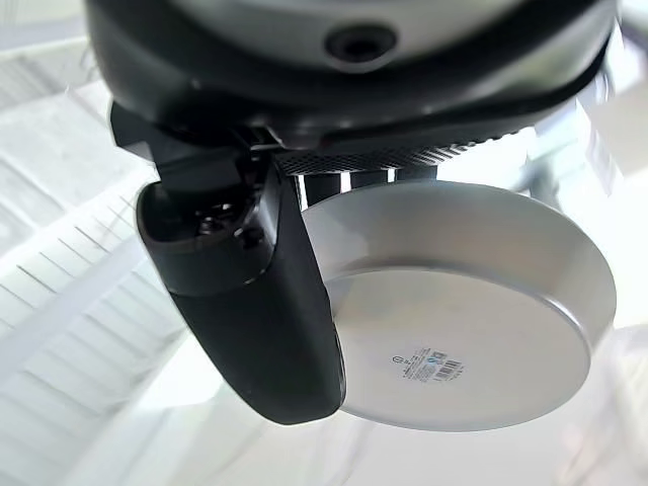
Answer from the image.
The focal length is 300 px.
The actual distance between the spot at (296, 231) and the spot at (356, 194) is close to 0.045 m.
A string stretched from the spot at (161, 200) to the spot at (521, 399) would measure 0.170 m.
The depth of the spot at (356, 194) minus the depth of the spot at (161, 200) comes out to 0.047 m.
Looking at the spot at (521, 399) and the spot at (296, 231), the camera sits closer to the spot at (296, 231).
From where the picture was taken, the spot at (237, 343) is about 0.068 m away.
